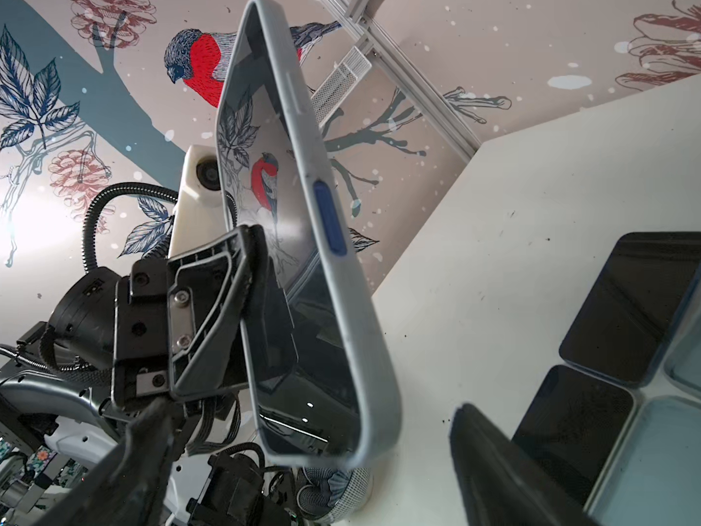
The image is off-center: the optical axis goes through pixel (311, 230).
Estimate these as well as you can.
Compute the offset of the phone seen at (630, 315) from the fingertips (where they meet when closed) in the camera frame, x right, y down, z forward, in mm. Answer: 285, 20, 202
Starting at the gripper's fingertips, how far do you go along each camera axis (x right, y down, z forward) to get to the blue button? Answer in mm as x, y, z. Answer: 4, -60, -6
